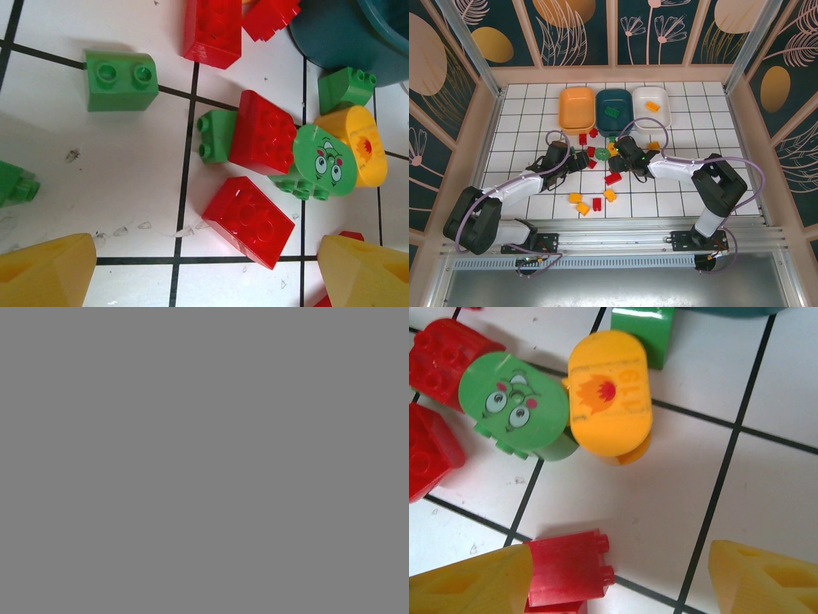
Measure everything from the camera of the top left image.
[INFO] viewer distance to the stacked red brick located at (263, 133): 14.2 cm
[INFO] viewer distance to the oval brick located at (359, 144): 18.5 cm
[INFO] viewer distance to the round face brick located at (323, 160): 16.4 cm
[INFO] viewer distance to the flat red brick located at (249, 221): 14.5 cm
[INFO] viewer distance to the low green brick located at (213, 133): 14.9 cm
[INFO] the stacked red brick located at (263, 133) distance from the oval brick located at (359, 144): 9.3 cm
